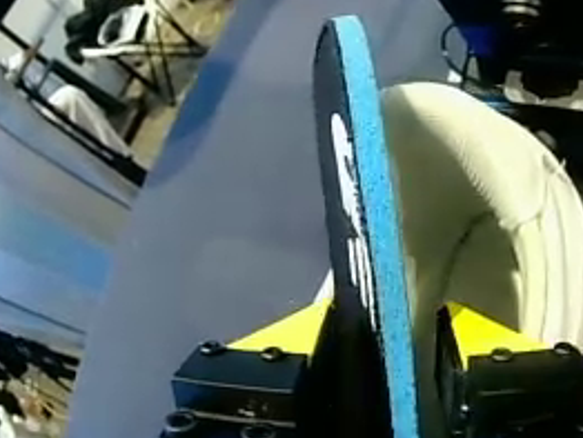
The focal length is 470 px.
- Is it the case that the surface at <174, 123> is closer to the camera than the surface at <203, 243>? True or false?
- False.
- Does the surface at <63, 167> fall at a range of less than 40 inches from the camera? True or false?
- True.
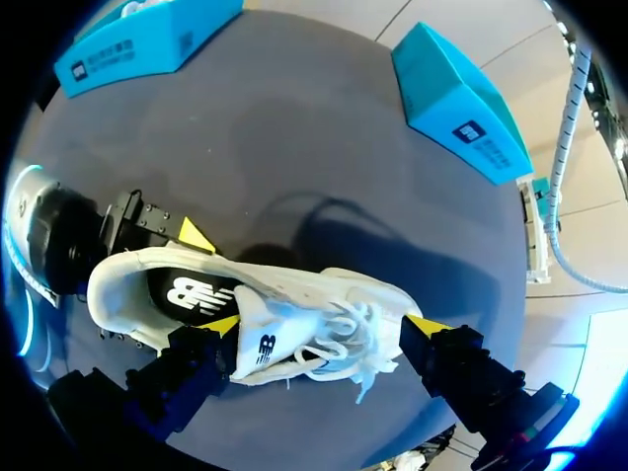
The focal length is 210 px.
- Is it the case that the surface at <175, 302> is closer to the camera than the surface at <338, 105>? True or false?
- True.
- Does the surface at <379, 244> fall at a range of less than 5.2 inches from the camera? True or false?
- False.
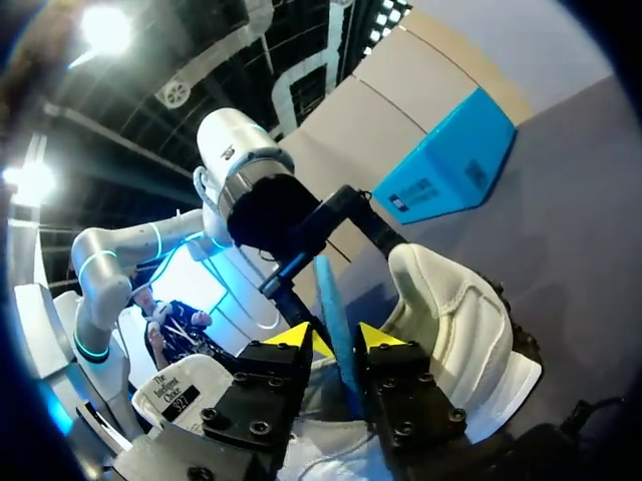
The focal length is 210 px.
- Is it the case that the surface at <218, 102> is closer to the camera than the surface at <402, 73>? True or false?
- False.
- Does the surface at <337, 131> fall at a range of less than 100 inches from the camera? True or false?
- True.
